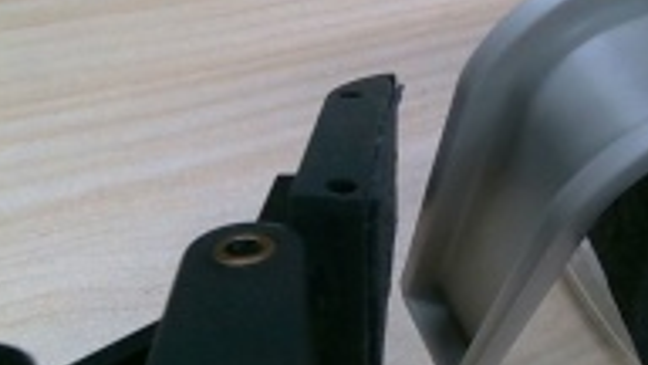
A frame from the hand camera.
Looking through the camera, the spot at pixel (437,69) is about 18.6 centimeters away.
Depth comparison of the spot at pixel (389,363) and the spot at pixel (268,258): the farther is the spot at pixel (389,363).
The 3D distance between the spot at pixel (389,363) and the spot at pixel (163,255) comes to 5.3 centimeters.
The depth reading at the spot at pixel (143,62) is 19.0 centimeters.
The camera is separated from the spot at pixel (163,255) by 16.3 centimeters.
